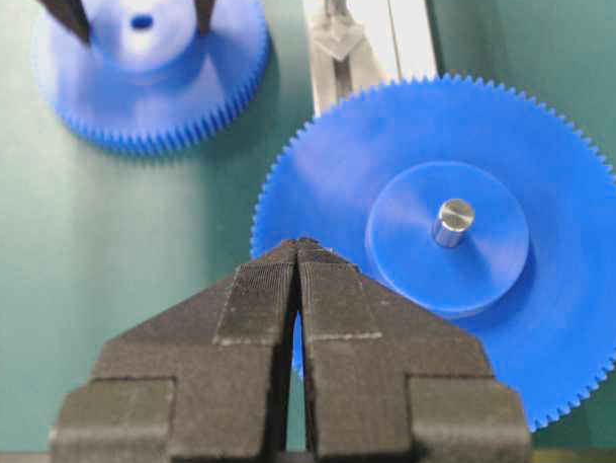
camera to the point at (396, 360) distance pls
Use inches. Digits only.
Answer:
3
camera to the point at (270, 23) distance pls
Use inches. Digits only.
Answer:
14
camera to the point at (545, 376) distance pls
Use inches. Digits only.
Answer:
9
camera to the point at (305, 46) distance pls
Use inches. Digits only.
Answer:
14
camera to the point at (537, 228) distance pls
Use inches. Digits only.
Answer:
10
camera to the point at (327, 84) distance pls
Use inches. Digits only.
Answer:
12
